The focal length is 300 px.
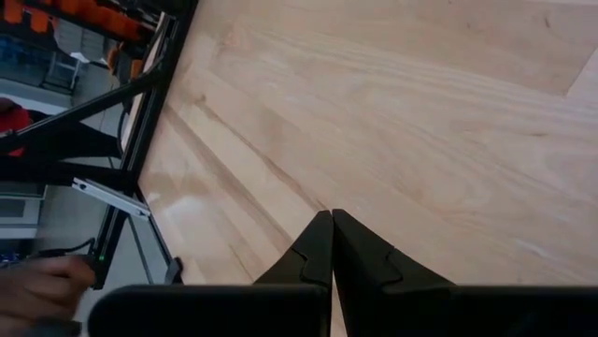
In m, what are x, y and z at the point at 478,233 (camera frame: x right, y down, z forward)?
(0.110, 0.039, 0.185)

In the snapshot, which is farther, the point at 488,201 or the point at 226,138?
the point at 226,138

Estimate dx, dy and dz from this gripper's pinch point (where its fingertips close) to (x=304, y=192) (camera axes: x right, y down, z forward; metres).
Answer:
(-0.007, 0.002, 0.183)

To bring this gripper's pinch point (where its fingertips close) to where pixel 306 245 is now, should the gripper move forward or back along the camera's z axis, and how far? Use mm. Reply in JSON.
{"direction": "back", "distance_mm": 34}

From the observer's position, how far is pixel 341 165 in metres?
0.265

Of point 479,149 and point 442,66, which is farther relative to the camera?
point 442,66

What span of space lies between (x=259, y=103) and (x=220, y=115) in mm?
89

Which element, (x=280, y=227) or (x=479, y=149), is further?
(x=280, y=227)

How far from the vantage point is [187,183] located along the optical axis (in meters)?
0.470

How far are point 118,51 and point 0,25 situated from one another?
82.9 cm

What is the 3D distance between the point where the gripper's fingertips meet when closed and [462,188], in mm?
128

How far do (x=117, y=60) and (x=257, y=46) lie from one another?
215.8 centimetres

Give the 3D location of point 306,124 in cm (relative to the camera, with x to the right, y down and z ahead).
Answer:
(0.6, -4.7, 30.3)

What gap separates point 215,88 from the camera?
1.473ft

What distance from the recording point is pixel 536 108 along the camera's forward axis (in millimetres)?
173

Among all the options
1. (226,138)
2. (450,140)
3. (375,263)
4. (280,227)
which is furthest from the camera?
(226,138)

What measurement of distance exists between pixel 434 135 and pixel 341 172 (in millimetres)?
83

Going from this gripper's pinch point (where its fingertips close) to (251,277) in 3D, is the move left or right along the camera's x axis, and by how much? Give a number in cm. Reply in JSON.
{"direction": "left", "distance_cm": 6.3}

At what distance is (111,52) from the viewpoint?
2.060 meters

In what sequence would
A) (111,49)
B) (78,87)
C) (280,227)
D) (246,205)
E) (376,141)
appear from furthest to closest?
(78,87), (111,49), (246,205), (280,227), (376,141)

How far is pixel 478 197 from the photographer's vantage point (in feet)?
0.617

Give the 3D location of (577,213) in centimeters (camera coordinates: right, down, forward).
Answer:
(14.4, 2.2, 15.5)

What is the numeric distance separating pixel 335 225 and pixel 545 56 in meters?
0.176

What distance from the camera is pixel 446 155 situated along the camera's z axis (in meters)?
0.205

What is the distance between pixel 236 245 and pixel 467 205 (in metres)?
0.253

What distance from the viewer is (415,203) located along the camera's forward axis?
0.707 feet

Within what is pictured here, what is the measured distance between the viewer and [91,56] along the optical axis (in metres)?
2.275
